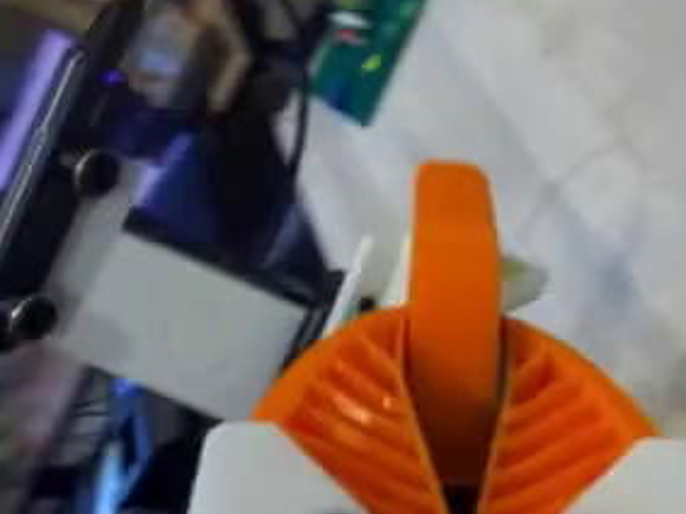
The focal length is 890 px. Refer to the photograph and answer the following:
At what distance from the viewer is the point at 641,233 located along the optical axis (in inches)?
19.44

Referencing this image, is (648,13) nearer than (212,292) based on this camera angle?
No

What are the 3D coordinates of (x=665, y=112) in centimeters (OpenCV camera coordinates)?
(18.9, -8.5, 50.9)

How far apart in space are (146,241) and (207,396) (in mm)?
68

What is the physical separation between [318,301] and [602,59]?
0.991 ft

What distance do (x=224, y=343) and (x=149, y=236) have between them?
0.05 m

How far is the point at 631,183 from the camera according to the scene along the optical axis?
515 mm

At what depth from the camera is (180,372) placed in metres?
0.37

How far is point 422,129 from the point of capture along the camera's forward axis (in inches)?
29.47

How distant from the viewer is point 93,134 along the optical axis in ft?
1.21

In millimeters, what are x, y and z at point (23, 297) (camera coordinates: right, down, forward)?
(-123, 16, 363)

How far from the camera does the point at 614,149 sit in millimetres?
537

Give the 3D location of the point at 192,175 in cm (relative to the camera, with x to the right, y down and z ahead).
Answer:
(-18.2, -9.8, 113.2)

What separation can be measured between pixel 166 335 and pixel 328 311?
0.07 m

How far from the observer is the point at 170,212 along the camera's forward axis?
1154 mm

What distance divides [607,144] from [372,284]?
0.25 metres

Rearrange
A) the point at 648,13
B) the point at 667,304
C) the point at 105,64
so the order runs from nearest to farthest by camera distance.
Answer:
the point at 105,64, the point at 667,304, the point at 648,13

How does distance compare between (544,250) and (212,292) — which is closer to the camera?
(212,292)

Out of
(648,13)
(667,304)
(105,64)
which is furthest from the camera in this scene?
(648,13)

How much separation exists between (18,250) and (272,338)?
0.337ft

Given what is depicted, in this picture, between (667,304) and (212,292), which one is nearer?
(212,292)

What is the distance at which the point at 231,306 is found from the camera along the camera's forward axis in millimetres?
377

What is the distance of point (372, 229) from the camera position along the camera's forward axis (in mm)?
772
